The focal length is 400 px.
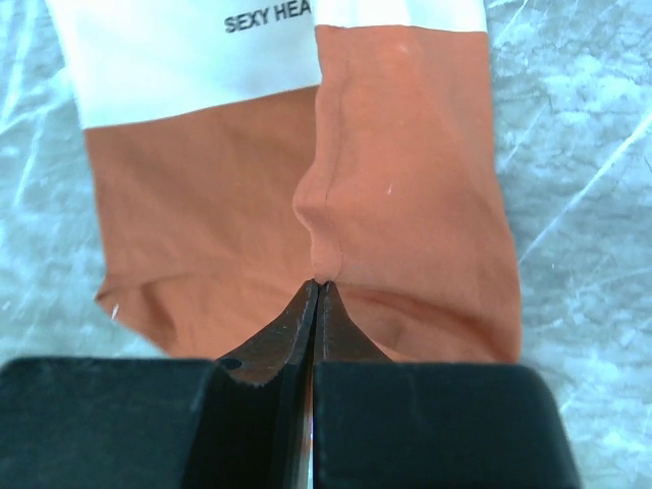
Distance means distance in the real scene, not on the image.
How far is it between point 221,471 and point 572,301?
0.730 feet

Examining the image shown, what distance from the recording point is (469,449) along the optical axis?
0.096ft

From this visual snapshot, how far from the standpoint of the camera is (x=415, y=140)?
191mm

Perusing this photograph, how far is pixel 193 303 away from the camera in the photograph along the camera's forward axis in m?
0.232

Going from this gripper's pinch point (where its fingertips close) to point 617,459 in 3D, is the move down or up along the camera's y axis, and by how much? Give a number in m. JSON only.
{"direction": "down", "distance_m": 0.109}

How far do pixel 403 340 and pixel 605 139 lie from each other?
0.457ft

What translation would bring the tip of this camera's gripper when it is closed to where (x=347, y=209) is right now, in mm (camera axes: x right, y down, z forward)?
(12, -34, 45)

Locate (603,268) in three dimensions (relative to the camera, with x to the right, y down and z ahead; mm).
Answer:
(140, 14, 206)

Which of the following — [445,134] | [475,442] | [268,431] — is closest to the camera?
[475,442]

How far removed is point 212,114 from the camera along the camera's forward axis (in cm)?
20.8

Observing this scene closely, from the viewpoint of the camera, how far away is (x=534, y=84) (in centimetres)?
18.9

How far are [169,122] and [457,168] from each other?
0.495ft

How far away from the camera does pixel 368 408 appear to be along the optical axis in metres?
0.031

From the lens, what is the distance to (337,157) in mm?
195

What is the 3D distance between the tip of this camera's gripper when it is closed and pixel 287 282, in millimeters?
75

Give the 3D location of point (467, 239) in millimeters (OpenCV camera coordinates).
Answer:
(66, -1, 197)

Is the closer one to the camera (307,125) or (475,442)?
(475,442)

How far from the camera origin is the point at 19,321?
0.836 ft

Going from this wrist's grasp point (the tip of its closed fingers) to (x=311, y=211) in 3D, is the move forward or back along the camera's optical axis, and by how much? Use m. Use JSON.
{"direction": "forward", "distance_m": 0.043}

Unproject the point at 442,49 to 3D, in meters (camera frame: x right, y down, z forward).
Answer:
(0.050, -0.089, 0.183)

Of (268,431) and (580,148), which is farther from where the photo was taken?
(580,148)

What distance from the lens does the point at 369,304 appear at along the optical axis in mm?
204

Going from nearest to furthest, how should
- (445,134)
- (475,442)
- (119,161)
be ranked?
(475,442)
(445,134)
(119,161)

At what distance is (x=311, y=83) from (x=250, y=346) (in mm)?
152

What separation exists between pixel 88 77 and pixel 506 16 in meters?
0.213

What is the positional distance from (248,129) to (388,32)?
0.083m

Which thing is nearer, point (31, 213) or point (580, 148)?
point (580, 148)
